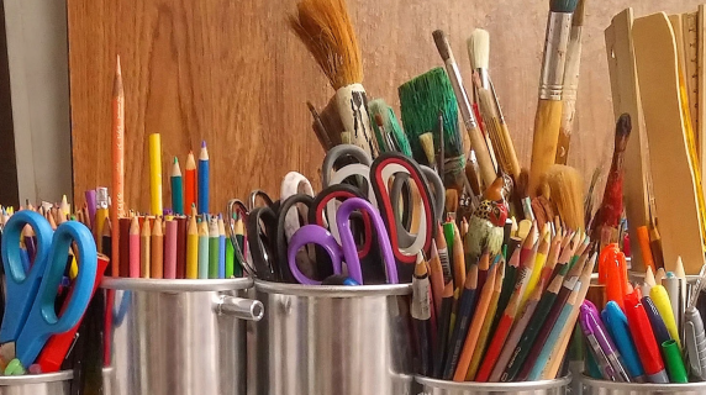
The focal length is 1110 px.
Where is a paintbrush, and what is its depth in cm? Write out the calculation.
Pixel: (465, 110)
Opposite edges: (437, 30), (491, 183)
Span in pixels = sqrt((491 - 437)^2 + (183 - 30)^2) = 162 px
Real span ≈ 11.3 cm
Depth = focal length * real span / span in pixels = 1110 * 11.3 / 162 = 77.4 cm
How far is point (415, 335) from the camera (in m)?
0.696
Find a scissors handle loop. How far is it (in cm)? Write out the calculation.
Pixel: (51, 285)
Opposite edges: (27, 365), (87, 227)
Span in pixels = sqrt((87 - 27)^2 + (365 - 227)^2) = 150 px
Real span ≈ 9.0 cm
Depth = focal length * real span / span in pixels = 1110 * 9.0 / 150 = 66.6 cm
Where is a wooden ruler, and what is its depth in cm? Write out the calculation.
Pixel: (637, 137)
Opposite edges: (620, 14), (642, 268)
Span in pixels = sqrt((642 - 620)^2 + (268 - 14)^2) = 255 px
Real span ≈ 17.8 cm
Depth = focal length * real span / span in pixels = 1110 * 17.8 / 255 = 77.5 cm
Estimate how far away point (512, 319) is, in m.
0.656
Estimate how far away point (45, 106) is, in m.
0.913
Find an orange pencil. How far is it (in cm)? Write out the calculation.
Pixel: (117, 162)
Opposite edges: (115, 275), (117, 56)
Span in pixels = sqrt((117 - 115)^2 + (275 - 56)^2) = 219 px
Real span ≈ 13.8 cm
Depth = focal length * real span / span in pixels = 1110 * 13.8 / 219 = 69.9 cm
